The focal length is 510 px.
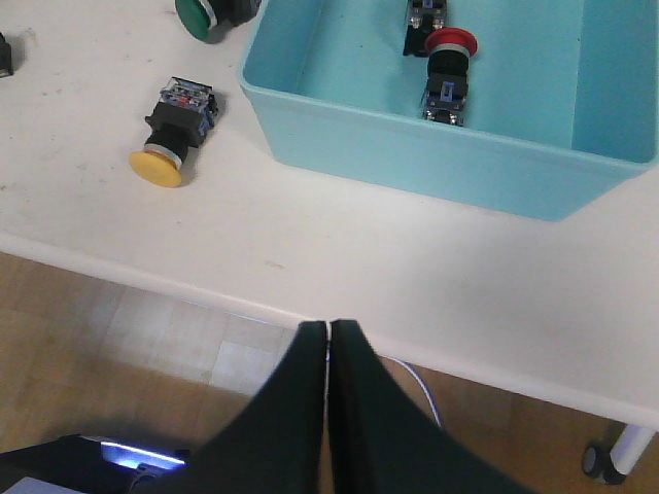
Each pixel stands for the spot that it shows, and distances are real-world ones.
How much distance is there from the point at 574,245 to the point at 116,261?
32.5cm

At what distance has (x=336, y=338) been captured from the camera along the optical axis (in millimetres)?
102

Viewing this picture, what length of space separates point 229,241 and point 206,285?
0.116 feet

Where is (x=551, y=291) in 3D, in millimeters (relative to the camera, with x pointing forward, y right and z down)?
(352, 155, 39)

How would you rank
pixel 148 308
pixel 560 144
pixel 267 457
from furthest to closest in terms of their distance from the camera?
1. pixel 148 308
2. pixel 560 144
3. pixel 267 457

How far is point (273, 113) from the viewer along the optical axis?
1.018 feet

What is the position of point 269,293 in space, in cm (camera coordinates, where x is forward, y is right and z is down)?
(35.2, -4.0, 4.1)

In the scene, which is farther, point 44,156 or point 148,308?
point 148,308

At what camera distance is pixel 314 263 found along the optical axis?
36.0 cm

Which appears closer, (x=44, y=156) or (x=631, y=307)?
(x=631, y=307)

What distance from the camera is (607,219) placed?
37.1 centimetres

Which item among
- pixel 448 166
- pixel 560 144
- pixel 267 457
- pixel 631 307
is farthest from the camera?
pixel 560 144

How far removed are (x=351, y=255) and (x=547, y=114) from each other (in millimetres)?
189

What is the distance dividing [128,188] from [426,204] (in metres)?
0.222

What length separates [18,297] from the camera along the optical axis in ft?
3.568

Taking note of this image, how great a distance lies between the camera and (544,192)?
12.75 inches

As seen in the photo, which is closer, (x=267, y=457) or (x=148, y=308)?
(x=267, y=457)

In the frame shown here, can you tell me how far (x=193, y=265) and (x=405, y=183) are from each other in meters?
0.162

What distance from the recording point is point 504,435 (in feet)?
3.280

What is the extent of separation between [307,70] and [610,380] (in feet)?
1.028

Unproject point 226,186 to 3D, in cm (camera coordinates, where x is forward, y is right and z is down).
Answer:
(38.1, -7.5, -3.6)

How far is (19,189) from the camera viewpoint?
37.9 centimetres

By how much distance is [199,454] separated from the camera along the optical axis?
0.207ft
